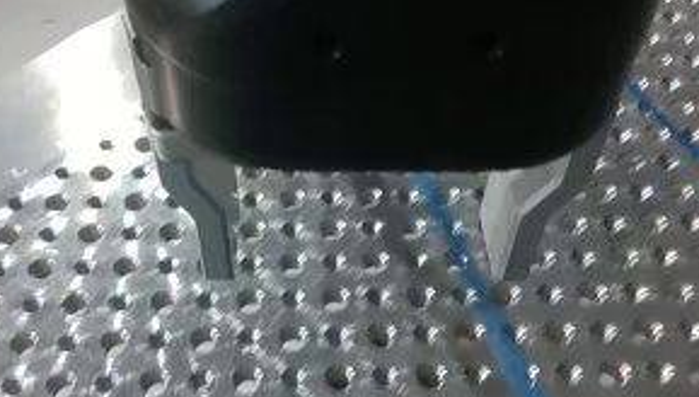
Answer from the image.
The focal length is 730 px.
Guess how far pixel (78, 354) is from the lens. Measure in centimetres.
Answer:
22.8 cm.
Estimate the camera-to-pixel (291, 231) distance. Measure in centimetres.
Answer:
26.1 cm.
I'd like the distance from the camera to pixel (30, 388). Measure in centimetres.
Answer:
22.0 cm.
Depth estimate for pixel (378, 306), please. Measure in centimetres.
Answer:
24.3 cm.
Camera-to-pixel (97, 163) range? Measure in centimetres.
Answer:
27.7 cm.
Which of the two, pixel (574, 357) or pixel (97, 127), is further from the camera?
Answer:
Pixel (97, 127).
